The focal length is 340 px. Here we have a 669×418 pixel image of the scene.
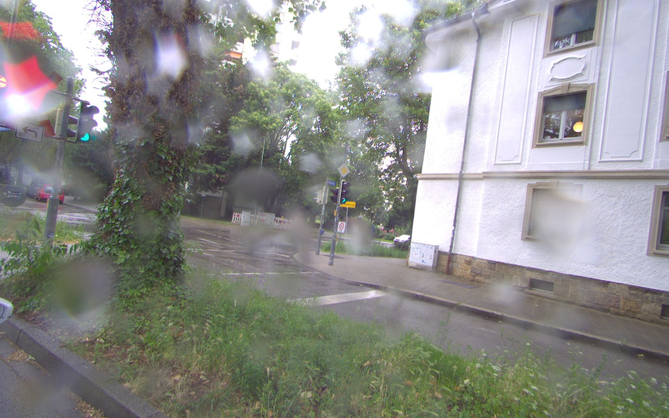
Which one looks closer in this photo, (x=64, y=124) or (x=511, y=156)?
(x=64, y=124)

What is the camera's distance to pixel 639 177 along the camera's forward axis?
9398mm

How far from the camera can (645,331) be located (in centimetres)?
783

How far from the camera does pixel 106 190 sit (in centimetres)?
4023

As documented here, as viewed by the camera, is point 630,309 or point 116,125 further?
point 116,125

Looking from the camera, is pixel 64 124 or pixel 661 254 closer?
pixel 64 124

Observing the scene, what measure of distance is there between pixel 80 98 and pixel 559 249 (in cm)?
1299

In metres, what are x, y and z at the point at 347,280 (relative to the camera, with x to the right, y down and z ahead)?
(0.36, 1.84, 10.62)

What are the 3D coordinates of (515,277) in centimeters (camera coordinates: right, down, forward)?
(596, 189, 1144)

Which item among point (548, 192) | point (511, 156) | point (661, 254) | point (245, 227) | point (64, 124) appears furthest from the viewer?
point (245, 227)

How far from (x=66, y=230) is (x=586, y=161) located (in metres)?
15.2

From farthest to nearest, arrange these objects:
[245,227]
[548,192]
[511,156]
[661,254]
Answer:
[245,227] > [511,156] > [548,192] > [661,254]

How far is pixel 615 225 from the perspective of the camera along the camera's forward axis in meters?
9.76

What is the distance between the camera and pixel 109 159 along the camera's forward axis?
3716 centimetres

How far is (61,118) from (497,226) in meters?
12.5

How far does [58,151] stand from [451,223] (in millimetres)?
12332

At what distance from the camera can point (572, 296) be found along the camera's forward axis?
33.5 ft

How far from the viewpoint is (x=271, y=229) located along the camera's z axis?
33760 mm

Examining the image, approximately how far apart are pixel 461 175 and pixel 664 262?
6.36m

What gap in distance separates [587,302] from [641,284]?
51.7 inches

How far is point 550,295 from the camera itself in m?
10.6

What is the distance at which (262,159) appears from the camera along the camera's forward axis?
32.7 metres

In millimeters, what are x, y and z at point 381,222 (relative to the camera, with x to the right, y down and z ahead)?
(8402, 761, 63274)
